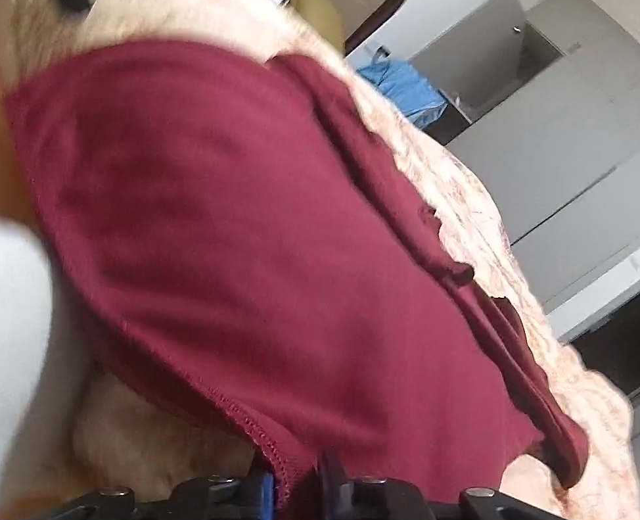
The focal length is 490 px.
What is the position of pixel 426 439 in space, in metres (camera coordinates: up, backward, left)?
(-0.082, -0.213, -0.050)

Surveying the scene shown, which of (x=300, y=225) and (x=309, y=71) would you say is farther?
(x=309, y=71)

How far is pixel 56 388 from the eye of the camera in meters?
0.178

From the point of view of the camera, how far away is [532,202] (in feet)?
9.822

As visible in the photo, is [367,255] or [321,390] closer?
[321,390]

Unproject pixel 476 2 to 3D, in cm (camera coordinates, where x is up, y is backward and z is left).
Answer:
(176.8, -287.1, -104.6)

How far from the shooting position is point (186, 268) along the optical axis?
212mm

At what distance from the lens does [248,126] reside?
0.993 feet

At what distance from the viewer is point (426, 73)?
3.296m

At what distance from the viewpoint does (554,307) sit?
9.411 ft

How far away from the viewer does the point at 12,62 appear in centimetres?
35.3

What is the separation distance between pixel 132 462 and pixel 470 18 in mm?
3504

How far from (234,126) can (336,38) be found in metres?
1.970

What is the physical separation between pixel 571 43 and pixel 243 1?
3136mm

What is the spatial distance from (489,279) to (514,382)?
18.69 inches

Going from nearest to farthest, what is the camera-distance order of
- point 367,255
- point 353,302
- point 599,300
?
point 353,302, point 367,255, point 599,300

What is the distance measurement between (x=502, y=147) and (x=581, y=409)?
2.715 meters

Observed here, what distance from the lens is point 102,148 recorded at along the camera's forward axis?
0.839 feet

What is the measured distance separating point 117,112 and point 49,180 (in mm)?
58

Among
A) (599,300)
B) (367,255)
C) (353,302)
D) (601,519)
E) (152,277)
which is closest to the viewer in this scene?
(152,277)

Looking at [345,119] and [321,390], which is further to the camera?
[345,119]

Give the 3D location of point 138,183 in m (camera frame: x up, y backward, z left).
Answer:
(0.042, -0.240, 0.092)

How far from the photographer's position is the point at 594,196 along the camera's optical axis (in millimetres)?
2803
